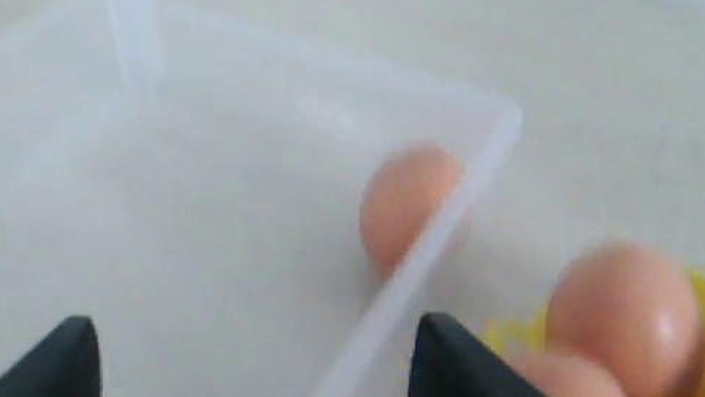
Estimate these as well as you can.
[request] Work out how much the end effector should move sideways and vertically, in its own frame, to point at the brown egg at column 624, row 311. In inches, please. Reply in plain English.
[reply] Go 4.1 inches to the right and 1.4 inches down.
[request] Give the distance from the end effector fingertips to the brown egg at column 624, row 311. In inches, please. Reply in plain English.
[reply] About 5.2 inches straight-line.
